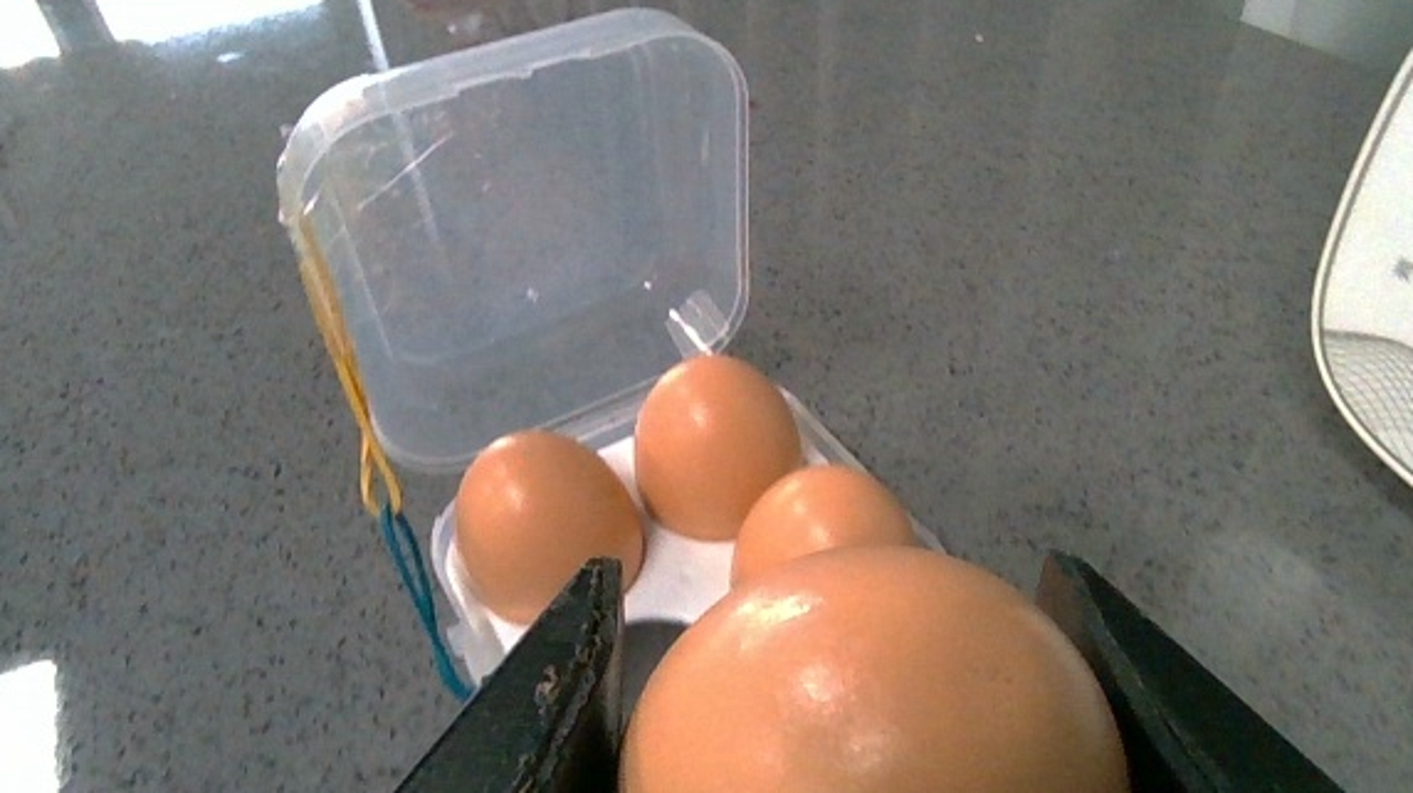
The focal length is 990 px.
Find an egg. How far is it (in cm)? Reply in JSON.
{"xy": [873, 754], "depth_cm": 6.9}
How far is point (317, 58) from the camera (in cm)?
58.2
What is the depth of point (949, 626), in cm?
7.6
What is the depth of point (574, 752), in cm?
7.6
